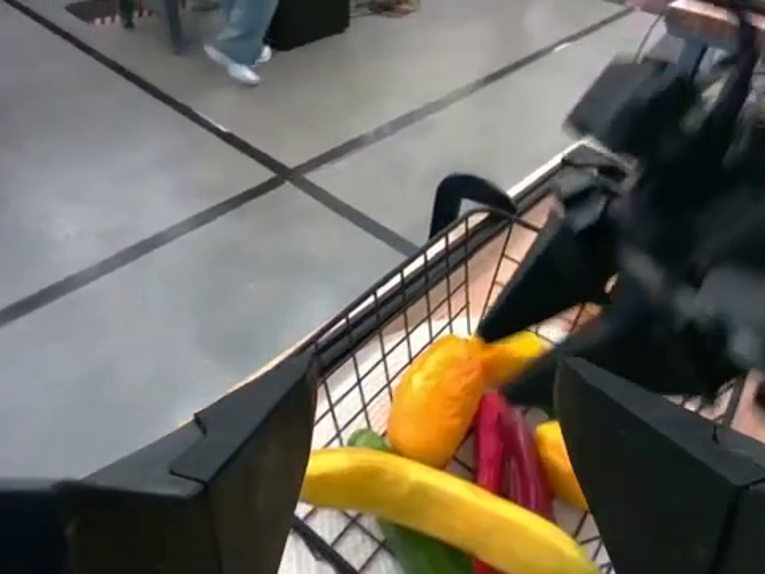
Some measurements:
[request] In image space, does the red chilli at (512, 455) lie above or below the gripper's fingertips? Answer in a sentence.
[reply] In the photo, the red chilli at (512, 455) is below the gripper's fingertips.
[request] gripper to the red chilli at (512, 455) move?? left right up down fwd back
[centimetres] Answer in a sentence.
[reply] Measured from the fingertips in the gripper frame, the red chilli at (512, 455) lies 7.1 cm to the right, 18.1 cm down and 21.2 cm forward.
